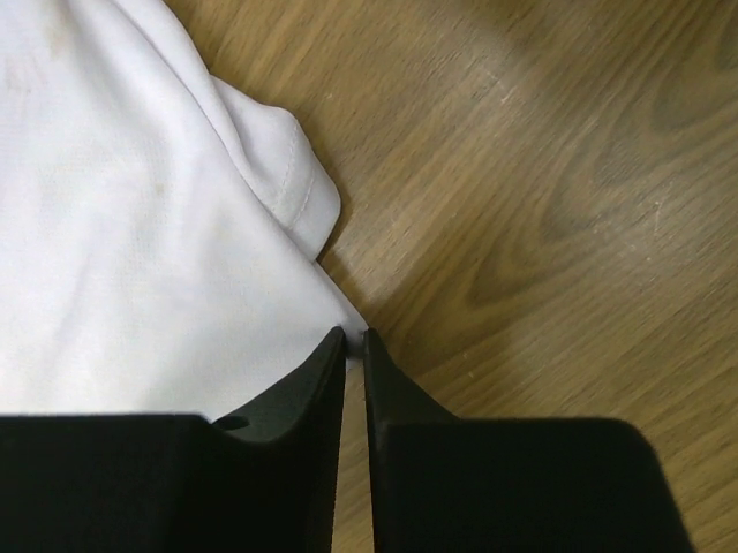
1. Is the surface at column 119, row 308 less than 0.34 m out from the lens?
Yes
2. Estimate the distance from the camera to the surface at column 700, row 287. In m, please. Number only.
0.127
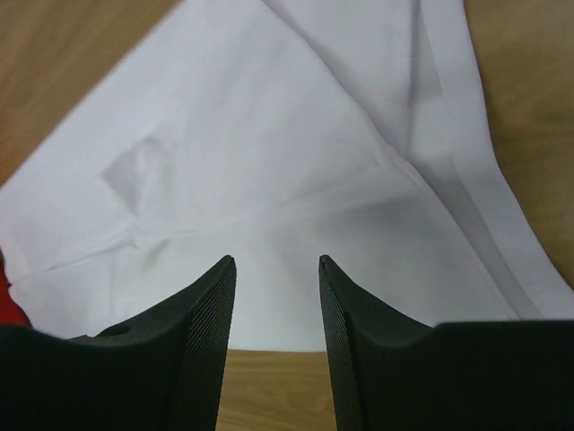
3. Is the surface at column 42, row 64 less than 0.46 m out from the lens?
Yes
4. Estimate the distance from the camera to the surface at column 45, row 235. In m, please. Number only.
0.403
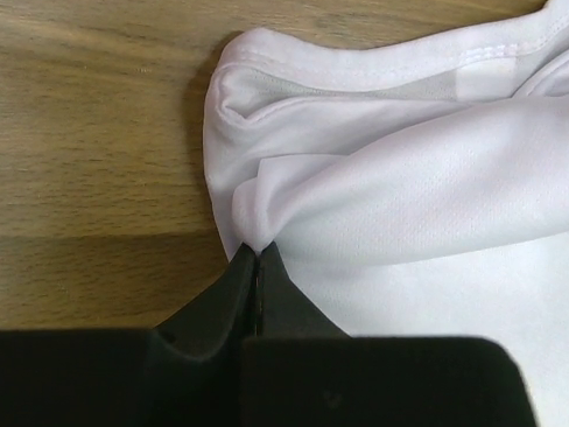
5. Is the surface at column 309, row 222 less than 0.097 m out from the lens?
No
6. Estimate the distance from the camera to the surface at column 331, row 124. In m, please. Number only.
0.149
